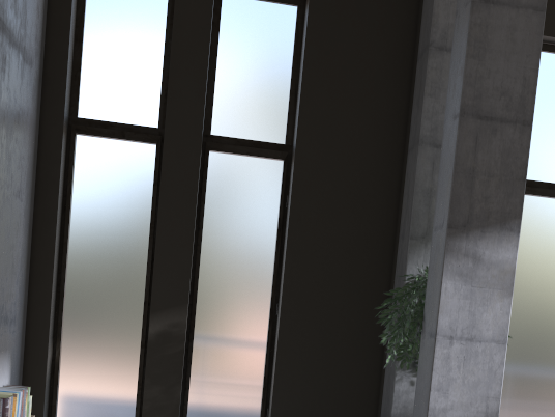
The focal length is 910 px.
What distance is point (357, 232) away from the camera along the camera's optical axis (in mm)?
7632

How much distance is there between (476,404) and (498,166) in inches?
61.8

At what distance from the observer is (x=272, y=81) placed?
8.02 metres

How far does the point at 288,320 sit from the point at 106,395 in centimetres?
168

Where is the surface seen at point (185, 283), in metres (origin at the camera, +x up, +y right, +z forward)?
(-0.61, -0.74, 7.48)

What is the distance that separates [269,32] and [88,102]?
1.60 m

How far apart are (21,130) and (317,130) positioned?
2299 mm

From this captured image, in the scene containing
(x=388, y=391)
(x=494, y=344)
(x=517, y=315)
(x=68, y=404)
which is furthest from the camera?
(x=517, y=315)

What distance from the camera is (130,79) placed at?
793 cm

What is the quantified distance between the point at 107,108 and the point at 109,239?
1.06 meters

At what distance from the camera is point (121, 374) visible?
25.2ft

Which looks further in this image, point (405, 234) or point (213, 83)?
point (213, 83)

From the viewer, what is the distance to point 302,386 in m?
7.48

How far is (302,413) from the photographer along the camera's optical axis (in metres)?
7.46

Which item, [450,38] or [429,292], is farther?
[450,38]

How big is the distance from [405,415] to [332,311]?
1.10 m

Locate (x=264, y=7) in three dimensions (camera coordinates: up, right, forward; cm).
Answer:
(162, -9, 807)

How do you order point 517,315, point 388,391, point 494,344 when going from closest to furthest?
1. point 494,344
2. point 388,391
3. point 517,315

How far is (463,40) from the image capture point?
6208 mm

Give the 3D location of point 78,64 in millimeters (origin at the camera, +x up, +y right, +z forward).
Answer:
(1115, -1594, 7872)

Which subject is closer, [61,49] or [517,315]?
[61,49]

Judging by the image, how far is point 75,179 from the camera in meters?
7.81

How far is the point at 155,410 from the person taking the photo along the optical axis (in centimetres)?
736
